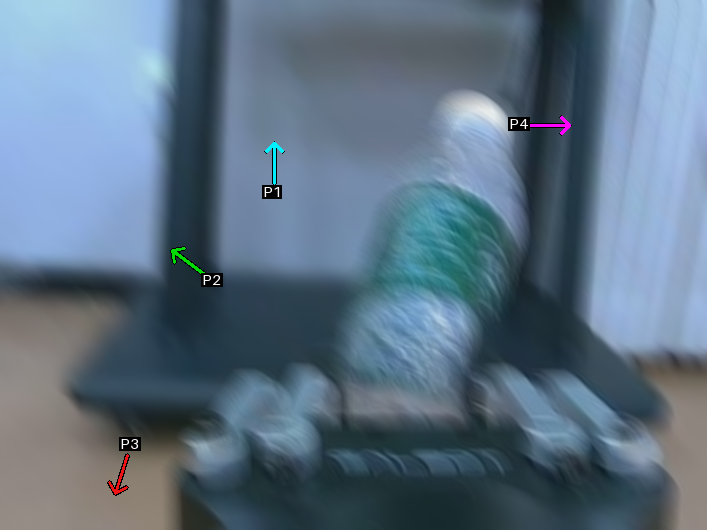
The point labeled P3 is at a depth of 64 centimetres.
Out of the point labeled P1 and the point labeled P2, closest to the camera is the point labeled P2.
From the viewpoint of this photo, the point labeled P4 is 80 centimetres away.
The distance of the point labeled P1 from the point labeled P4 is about 50 centimetres.
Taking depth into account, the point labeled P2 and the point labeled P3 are 28 centimetres apart.
